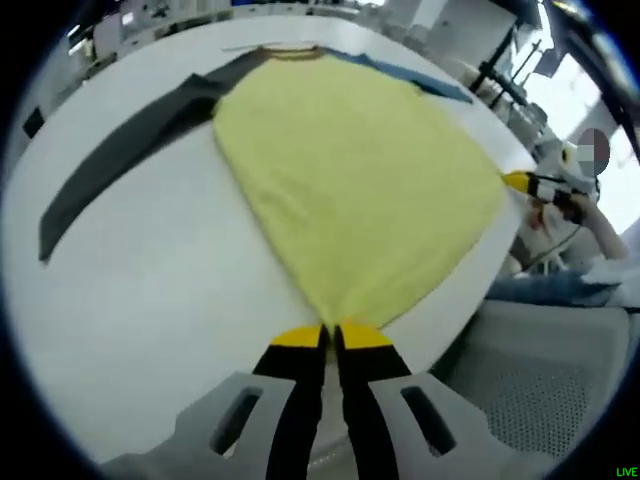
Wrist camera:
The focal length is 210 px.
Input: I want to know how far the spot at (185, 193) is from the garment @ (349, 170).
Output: Around 13.8 centimetres.
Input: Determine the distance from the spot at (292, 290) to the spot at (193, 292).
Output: 6.5 centimetres
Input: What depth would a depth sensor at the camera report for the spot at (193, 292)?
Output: 11.1 centimetres, roughly.
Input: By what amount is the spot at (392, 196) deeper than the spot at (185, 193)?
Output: 3.7 centimetres more distance.
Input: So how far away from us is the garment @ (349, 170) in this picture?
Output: Roughly 17.6 centimetres from the viewpoint.
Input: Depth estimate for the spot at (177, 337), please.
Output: 9.6 centimetres or so.
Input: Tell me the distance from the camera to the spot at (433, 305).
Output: The camera is 14.3 centimetres from the spot at (433, 305).
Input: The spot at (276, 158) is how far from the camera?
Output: Roughly 16.5 centimetres from the viewpoint.
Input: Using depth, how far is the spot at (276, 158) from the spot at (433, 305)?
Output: Straight line: 17.2 centimetres.
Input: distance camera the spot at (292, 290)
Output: Depth: 12.7 centimetres.
